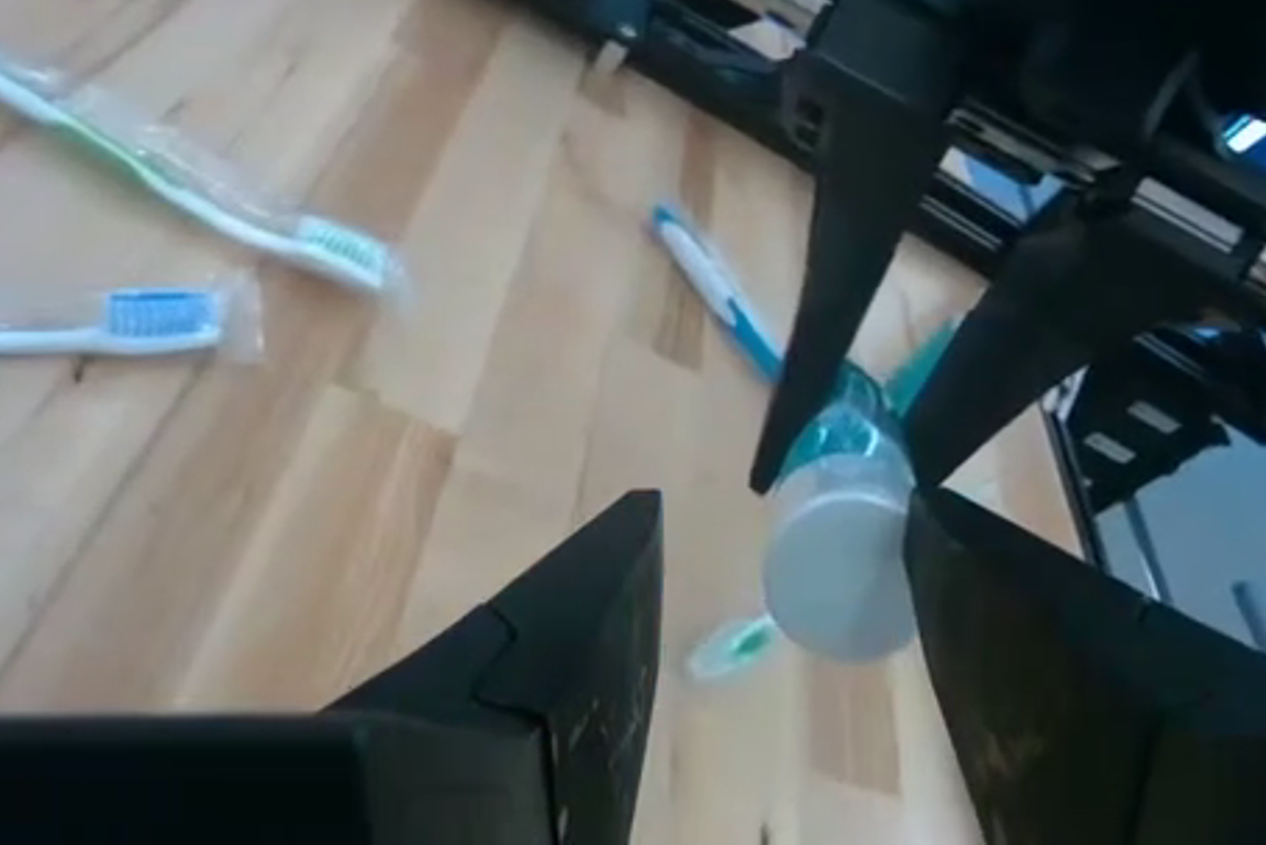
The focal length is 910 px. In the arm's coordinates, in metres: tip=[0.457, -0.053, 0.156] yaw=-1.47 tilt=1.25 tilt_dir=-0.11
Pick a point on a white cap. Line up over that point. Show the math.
White cap: pixel (835, 570)
Going straight down, the gripper lands at: (785, 519)
Error right in the image ≈ 0.009 m
Error up in the image ≈ -0.004 m
Image right, in the arm's axes = (cos(yaw), sin(yaw)) = (cos(-1.47), sin(-1.47)) = (0.101, -0.995)
Image up, in the arm's axes = (-sin(yaw), cos(yaw)) = (0.995, 0.101)
Move = error right × image right + error up × image up = 0.009 × (0.101, -0.995) + (-0.004) × (0.995, 0.101) = (-0.003, -0.009) m
Target = tip + move = (0.457, -0.053) + (-0.003, -0.009) = (0.454, -0.062) m
Length of the move = √((-0.003)² + (-0.009)²) = 0.009 m
Lined up to begin with (within 0.02 m)? 0.009 < 0.02, so yes
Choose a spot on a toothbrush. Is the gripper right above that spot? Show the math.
Toothbrush: pixel (333, 249)
Going straight down, the gripper lands at: (785, 519)
Error right in the image ≈ -0.070 m
Error up in the image ≈ 0.174 m
Image right, in the arm's axes = (cos(yaw), sin(yaw)) = (cos(-1.47), sin(-1.47)) = (0.101, -0.995)
Image up, in the arm's axes = (-sin(yaw), cos(yaw)) = (0.995, 0.101)
Move = error right × image right + error up × image up = -0.070 × (0.101, -0.995) + 0.174 × (0.995, 0.101) = (0.166, 0.087) m
Target = tip + move = (0.457, -0.053) + (0.166, 0.087) = (0.623, 0.034) m
Length of the move = √(0.166² + 0.087²) = 0.187 m
Lined up (within 0.02 m)? 0.187 ≥ 0.02, so no
